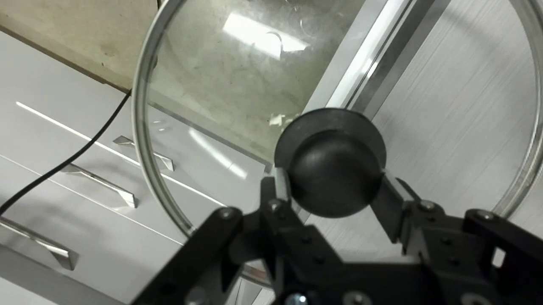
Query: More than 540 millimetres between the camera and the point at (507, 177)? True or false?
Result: False.
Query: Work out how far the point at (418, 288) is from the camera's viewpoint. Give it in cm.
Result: About 8.7 centimetres from the camera.
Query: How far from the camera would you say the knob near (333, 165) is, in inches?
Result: Approximately 6.0 inches.
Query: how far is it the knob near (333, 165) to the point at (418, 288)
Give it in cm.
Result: It's about 7.3 centimetres.
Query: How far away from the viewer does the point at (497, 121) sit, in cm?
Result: Depth: 27.3 centimetres.
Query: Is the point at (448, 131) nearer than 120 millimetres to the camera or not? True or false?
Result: False.
